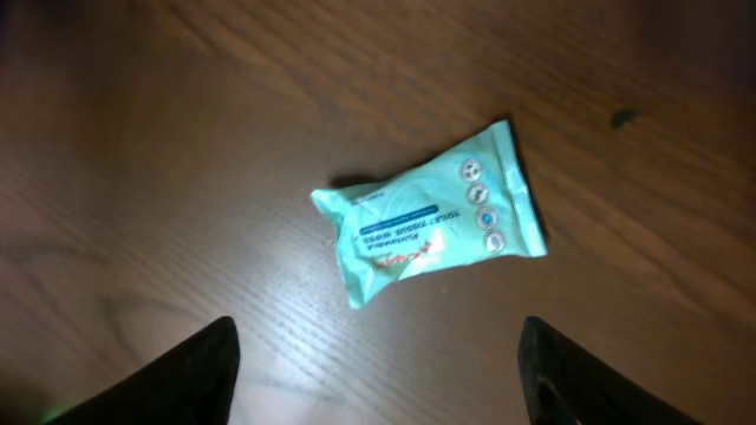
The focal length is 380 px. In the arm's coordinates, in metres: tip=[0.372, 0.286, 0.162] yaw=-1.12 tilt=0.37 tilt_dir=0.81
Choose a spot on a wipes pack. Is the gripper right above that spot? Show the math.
Wipes pack: at (440, 218)
Where the gripper would land: (408, 248)
Offset right in the picture ~ 0.019 m
Offset up in the picture ~ 0.019 m
Picture right, in the arm's axes = (cos(yaw), sin(yaw)) = (cos(-1.12), sin(-1.12)) = (0.436, -0.900)
Picture up, in the arm's axes = (-sin(yaw), cos(yaw)) = (0.900, 0.436)
Move = offset right * picture right + offset up * picture up = 0.019 * (0.436, -0.900) + 0.019 * (0.900, 0.436) = (0.025, -0.009) m
Target = tip + move = (0.372, 0.286) + (0.025, -0.009) = (0.397, 0.277) m
Length of the move = sqrt(0.025**2 + (-0.009)**2) = 0.027 m
Lined up (within 0.02 m)? 0.027 >= 0.02, so no
